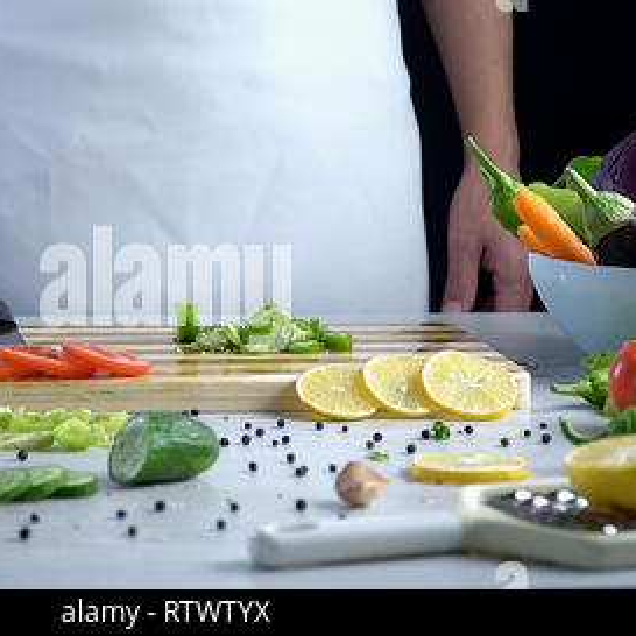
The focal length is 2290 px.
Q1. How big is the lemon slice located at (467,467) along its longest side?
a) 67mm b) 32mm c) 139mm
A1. a) 67mm

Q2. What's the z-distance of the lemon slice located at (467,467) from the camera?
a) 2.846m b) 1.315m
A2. b) 1.315m

